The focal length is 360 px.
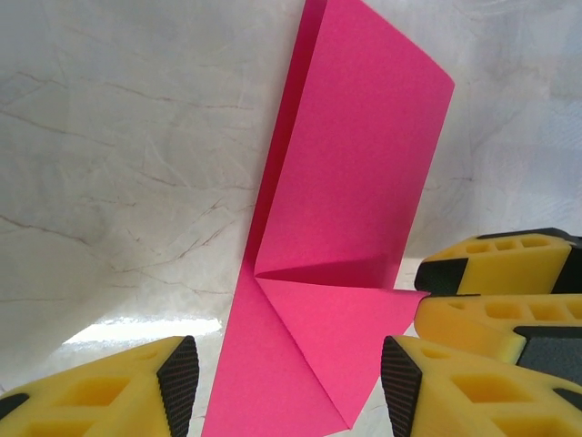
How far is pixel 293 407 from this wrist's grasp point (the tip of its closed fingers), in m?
0.088

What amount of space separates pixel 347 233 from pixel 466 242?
0.223 ft

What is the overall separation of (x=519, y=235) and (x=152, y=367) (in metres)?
0.173

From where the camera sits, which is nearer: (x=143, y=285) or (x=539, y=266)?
(x=143, y=285)

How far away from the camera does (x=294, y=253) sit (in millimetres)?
139

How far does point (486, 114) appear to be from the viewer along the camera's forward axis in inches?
8.41

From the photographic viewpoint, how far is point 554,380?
6.6 cm

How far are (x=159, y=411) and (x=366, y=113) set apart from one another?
0.127m

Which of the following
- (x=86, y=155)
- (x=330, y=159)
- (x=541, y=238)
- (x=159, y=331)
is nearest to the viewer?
(x=86, y=155)

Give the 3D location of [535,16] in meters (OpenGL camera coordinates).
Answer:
(0.156, 0.127, -0.222)

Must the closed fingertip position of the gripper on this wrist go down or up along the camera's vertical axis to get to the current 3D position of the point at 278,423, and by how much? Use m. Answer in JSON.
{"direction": "down", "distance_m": 0.057}

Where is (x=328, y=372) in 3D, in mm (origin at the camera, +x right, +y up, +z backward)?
(20, -72, -168)

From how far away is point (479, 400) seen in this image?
2.85 inches

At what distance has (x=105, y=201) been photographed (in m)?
0.096

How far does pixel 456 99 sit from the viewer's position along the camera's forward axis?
0.622 feet

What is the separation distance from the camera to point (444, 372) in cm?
7.0

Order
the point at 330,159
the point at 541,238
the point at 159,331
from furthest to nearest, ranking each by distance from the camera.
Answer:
the point at 541,238 → the point at 330,159 → the point at 159,331

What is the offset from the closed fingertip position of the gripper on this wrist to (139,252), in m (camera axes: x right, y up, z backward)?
(-0.044, 0.025, -0.012)

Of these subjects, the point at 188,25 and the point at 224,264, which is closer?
the point at 188,25

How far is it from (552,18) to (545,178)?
0.125 m

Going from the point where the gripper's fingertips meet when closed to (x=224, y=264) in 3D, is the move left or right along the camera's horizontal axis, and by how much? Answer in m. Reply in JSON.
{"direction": "left", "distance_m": 0.022}

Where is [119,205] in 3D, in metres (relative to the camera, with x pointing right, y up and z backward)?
(-0.046, 0.004, -0.099)

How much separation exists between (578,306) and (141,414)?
13.5cm

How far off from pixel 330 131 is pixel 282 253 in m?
0.050

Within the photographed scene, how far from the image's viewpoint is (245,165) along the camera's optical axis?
12.0 cm

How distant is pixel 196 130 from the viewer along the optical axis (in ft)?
0.352

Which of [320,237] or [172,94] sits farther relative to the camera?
[320,237]
